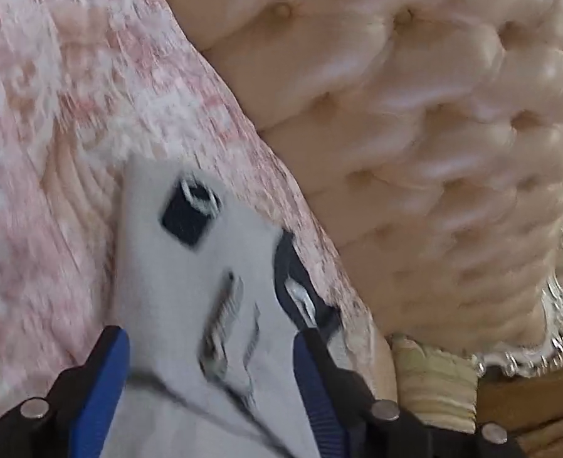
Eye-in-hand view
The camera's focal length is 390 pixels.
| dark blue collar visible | yes |
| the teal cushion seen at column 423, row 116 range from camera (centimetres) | not in frame |
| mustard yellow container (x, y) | no mustard yellow container visible |
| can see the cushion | yes |
